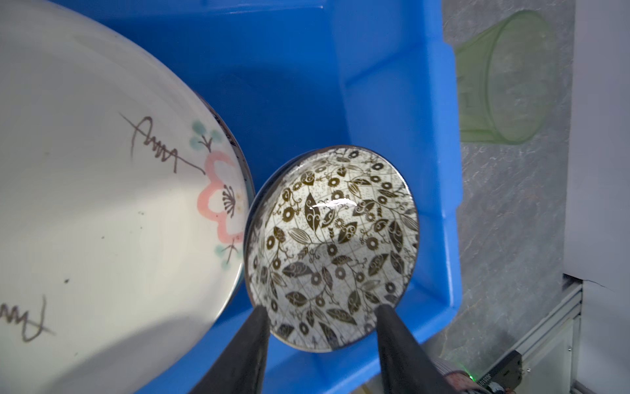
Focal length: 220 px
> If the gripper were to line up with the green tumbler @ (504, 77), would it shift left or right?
right
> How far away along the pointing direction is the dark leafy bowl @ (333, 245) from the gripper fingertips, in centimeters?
about 8.7 centimeters
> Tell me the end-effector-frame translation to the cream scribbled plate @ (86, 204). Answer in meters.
0.128 meters to the left, 0.027 meters up, 0.048 meters forward
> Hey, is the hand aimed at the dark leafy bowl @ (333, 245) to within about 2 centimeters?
no
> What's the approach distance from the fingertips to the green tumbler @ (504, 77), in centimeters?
about 10.5 centimeters
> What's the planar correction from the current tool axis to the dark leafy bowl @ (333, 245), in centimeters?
1.4 centimeters to the right, 3.2 centimeters down
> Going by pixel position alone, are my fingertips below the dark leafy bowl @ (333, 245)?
yes
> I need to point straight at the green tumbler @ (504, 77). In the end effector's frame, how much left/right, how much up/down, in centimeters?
12.7 centimeters to the right, 8.6 centimeters up
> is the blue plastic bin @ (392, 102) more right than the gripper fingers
yes
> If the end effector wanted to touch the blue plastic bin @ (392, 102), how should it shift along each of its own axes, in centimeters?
5.1 centimeters to the right, 7.2 centimeters up, 9.6 centimeters forward
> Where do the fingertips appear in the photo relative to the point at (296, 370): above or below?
above
